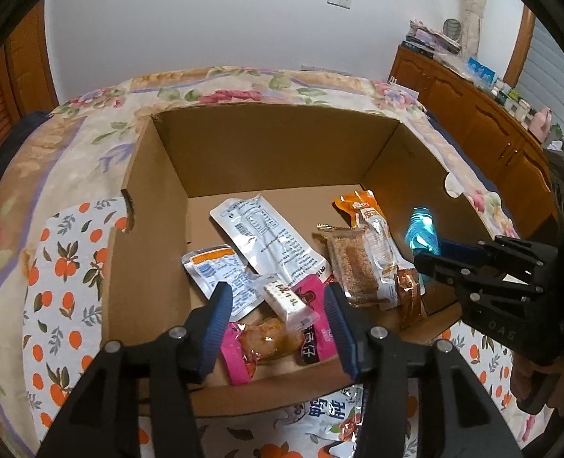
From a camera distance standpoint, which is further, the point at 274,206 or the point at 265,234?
the point at 274,206

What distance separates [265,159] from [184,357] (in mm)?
242

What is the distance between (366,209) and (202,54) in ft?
4.853

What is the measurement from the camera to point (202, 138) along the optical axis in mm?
222

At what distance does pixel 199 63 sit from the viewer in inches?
44.85

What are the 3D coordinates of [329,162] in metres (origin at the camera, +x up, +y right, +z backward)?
(0.089, 0.064, -0.298)

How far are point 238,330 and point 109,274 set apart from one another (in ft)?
0.374

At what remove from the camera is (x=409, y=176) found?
0.261 metres

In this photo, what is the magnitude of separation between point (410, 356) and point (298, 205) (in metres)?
0.253

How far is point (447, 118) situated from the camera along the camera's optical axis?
1079 mm

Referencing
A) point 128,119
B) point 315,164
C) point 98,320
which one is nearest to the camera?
point 98,320

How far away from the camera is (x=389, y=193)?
295mm

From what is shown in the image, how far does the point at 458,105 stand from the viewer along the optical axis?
95.5 cm

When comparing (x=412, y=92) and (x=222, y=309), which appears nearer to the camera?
(x=222, y=309)

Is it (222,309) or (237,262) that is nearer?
(222,309)

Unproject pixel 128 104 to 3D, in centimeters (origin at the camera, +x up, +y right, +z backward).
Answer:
(35.2, -43.1, -47.2)

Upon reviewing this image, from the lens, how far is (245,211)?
25.7cm

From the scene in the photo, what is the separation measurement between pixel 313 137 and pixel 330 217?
0.347 feet

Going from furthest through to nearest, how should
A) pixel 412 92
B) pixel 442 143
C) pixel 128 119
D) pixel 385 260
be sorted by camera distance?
pixel 412 92
pixel 442 143
pixel 128 119
pixel 385 260

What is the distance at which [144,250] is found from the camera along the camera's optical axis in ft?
0.453

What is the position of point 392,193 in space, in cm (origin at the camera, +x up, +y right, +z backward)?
(5.0, 15.2, -29.2)

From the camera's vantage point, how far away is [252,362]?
0.527ft

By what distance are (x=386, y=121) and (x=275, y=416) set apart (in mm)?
354
